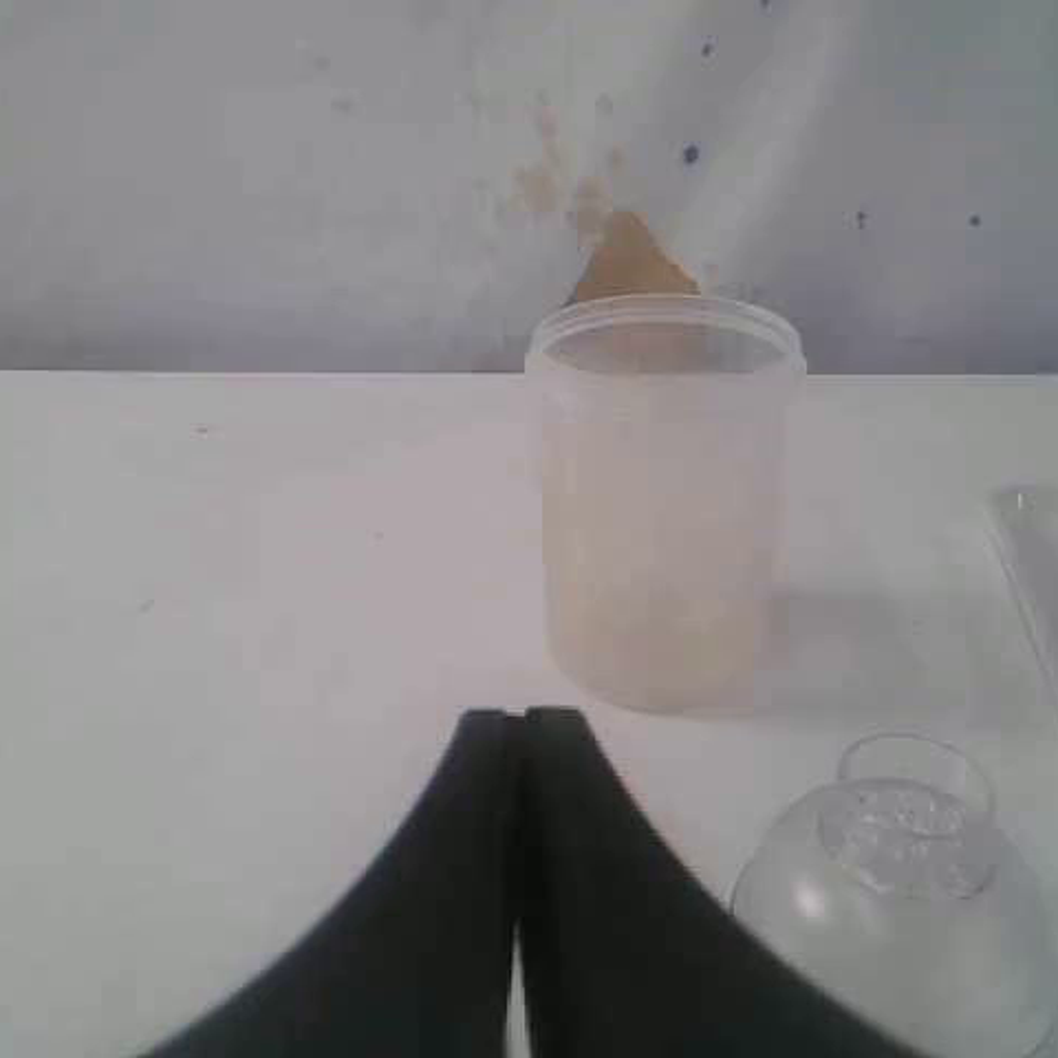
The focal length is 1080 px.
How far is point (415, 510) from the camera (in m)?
0.562
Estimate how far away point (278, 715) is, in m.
0.422
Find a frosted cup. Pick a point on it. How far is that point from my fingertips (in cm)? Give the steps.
Where the fingertips would meet: pixel (518, 769), depth ~ 12.0 cm
Frosted cup: pixel (666, 391), depth ~ 34.7 cm
Forward = object depth - fingertip depth = 34.7 - 12.0 = 22.7 cm
Right of the fingertips ~ 5.1 cm
Down from the fingertips ~ -6.0 cm
Total distance = sqrt(forward**2 + right**2 + down**2) = sqrt(22.7**2 + 5.1**2 + (-6.0)**2) = 24.0 cm
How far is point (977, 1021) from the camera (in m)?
0.262
